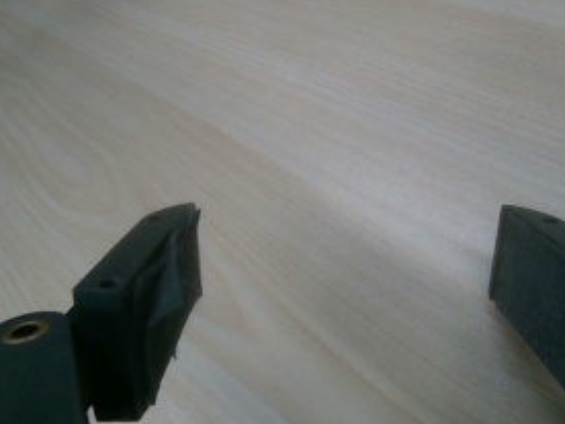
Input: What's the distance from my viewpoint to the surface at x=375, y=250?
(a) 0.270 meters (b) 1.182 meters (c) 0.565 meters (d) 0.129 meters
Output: d
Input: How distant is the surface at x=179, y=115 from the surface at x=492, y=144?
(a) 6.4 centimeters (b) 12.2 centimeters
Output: b
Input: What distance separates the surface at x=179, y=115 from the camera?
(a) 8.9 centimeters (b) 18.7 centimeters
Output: b
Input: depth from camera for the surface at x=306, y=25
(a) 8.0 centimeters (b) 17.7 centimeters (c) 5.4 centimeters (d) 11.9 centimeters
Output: b
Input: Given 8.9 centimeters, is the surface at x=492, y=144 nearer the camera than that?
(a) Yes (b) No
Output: b
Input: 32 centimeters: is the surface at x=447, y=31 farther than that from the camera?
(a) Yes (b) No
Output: b
